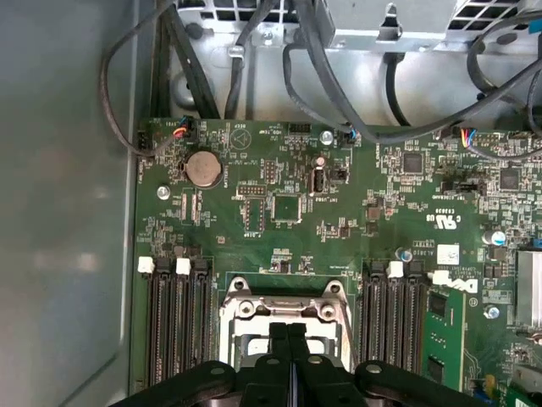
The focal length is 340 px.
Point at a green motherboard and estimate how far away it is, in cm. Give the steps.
Pixel: (292, 208)
Opposite edges: (134, 253), (518, 268)
Apparent size = sqrt((518 - 134)^2 + (268 - 253)^2) = 384 px
Actual size ≈ 22.6 cm
Distance = focal length * actual size / apparent size = 340 * 22.6 / 384 = 20.0 cm
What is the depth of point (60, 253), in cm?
13.2
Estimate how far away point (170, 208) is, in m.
0.197
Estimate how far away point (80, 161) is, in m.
0.143
